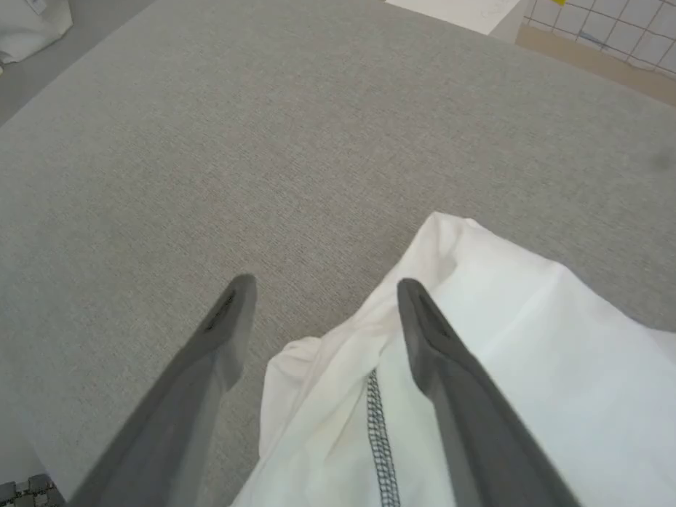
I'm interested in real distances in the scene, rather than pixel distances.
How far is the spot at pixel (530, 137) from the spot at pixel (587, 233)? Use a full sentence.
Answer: The distance separating the spot at pixel (530, 137) and the spot at pixel (587, 233) is roughly 77mm.
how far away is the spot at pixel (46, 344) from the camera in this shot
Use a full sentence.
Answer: Along the camera's viewing axis, the spot at pixel (46, 344) is 251mm out.
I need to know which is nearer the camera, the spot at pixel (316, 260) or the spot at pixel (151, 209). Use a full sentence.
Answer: Comparing how far the spot at pixel (316, 260) and the spot at pixel (151, 209) are from the camera, the nearer is the spot at pixel (316, 260).
